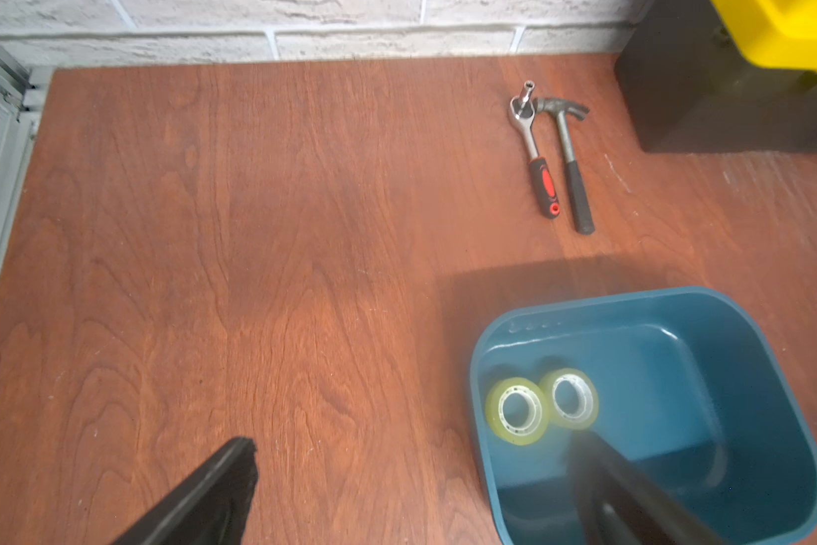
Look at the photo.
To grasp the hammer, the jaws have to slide right.
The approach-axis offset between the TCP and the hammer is 37.4 cm.
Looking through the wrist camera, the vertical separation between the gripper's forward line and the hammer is 5.3 cm up.
